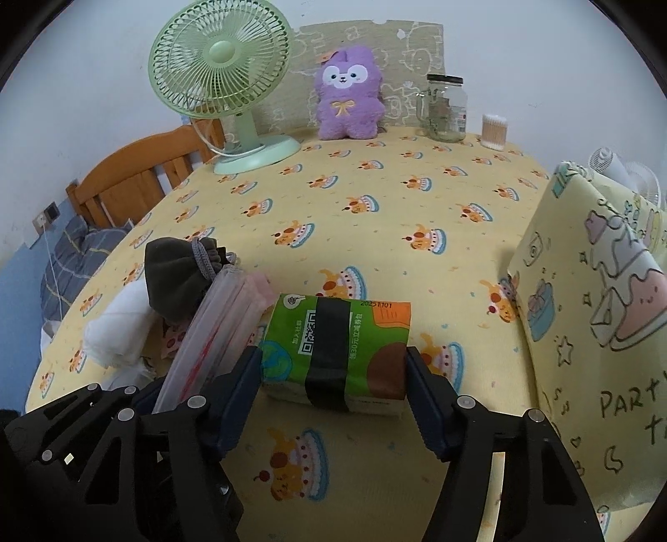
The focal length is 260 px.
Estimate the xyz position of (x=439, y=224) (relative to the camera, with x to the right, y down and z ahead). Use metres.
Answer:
(0.097, -0.055, 0.212)

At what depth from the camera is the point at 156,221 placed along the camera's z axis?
0.307 meters

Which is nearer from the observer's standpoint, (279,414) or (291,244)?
(279,414)

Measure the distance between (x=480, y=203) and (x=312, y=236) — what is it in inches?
7.22

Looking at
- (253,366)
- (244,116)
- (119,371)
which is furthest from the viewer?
(244,116)

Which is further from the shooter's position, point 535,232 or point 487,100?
point 487,100

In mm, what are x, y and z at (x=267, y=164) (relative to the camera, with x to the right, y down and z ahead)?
(-105, -201, 385)

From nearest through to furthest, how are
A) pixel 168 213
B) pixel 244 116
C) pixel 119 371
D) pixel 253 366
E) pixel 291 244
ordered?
1. pixel 253 366
2. pixel 119 371
3. pixel 291 244
4. pixel 168 213
5. pixel 244 116

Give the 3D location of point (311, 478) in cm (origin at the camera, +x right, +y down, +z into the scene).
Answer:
(-0.9, 8.7, 9.3)

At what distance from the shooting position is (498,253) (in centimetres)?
17.8

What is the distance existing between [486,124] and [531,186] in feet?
0.656

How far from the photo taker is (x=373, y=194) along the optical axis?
26.1 cm

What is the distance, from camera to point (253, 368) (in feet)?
0.328

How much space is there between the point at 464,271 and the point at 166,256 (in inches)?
7.99

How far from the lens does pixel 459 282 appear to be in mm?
163

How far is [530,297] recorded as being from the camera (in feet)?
0.380

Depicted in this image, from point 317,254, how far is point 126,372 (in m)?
0.167

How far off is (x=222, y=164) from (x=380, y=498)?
0.491m

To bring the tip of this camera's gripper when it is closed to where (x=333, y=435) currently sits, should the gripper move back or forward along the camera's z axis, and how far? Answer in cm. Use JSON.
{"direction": "back", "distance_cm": 2.2}

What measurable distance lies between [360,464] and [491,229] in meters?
0.216

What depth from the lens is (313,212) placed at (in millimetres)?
248

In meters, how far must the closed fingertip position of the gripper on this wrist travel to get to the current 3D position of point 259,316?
0.056

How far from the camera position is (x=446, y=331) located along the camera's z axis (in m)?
0.139

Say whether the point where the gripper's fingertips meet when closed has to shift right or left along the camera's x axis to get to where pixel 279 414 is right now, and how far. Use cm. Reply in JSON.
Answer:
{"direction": "left", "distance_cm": 2.7}

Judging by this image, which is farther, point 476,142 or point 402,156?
point 476,142

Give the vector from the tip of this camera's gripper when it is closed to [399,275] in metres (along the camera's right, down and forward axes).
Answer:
(0.046, -0.043, 0.045)

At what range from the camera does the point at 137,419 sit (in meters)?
0.058
